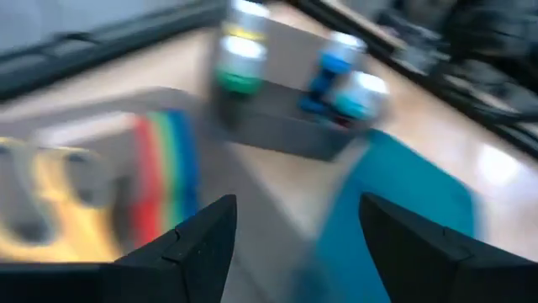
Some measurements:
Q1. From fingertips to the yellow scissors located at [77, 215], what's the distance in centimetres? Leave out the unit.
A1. 13.1

